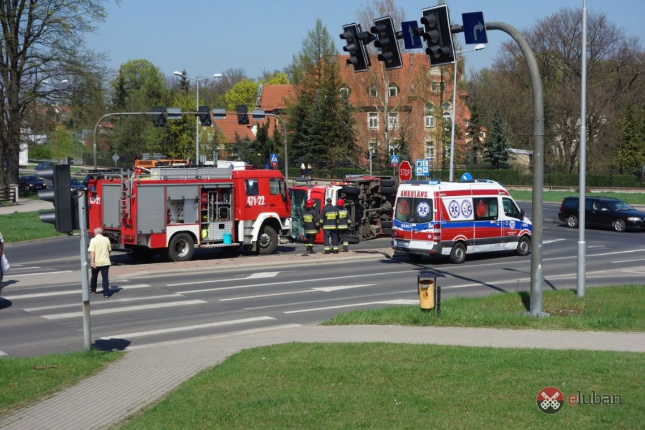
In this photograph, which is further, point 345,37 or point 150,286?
point 150,286

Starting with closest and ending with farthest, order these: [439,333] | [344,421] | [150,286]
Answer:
1. [344,421]
2. [439,333]
3. [150,286]

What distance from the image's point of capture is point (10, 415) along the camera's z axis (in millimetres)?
8242

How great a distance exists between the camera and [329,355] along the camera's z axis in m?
10.3

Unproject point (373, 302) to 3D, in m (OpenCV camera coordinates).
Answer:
(1.14, 1.95, 17.05)

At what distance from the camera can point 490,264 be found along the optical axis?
2427 cm

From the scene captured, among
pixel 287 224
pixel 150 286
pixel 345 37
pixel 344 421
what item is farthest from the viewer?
pixel 287 224

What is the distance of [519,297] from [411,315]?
3.49 meters

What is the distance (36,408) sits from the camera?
335 inches

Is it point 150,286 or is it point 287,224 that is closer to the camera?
point 150,286

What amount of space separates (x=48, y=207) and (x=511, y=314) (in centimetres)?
4160

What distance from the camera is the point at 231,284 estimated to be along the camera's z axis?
19859 millimetres

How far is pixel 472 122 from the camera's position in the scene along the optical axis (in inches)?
2768

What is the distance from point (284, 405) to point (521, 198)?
52.6 meters

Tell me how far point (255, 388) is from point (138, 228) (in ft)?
50.4

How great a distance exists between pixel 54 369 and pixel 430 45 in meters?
8.25

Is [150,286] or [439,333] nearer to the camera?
[439,333]

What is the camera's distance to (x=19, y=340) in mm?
13203

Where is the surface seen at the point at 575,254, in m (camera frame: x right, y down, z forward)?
(8.97, 1.39, 27.12)

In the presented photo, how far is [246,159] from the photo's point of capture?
245 feet

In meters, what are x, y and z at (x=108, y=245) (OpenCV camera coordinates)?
(-5.07, 0.73, 18.17)

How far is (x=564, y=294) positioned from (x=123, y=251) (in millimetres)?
13588

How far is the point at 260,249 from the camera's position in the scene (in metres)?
26.5
